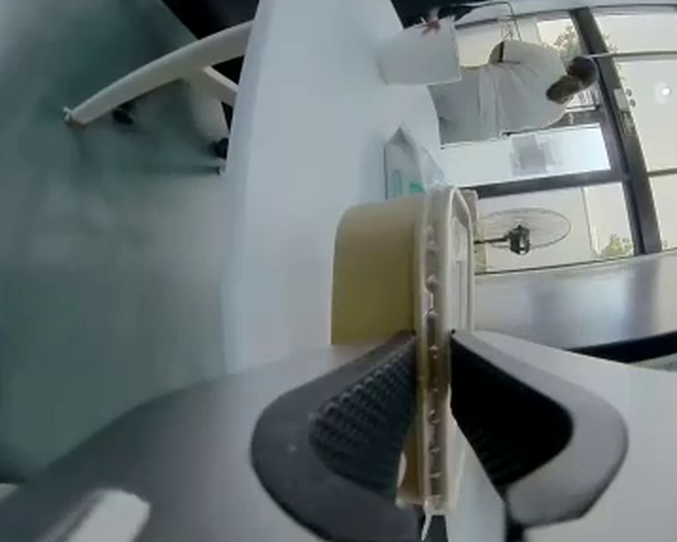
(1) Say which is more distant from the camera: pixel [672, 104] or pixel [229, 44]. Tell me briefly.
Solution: Pixel [672, 104] is further away.
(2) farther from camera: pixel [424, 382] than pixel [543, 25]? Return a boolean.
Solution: False
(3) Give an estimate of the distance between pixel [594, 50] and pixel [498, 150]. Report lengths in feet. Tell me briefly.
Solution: They're about 6.3 ft apart.
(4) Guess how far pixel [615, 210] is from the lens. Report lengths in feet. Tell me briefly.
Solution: It's 6.8 ft away.
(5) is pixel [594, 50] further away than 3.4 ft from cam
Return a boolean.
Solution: True
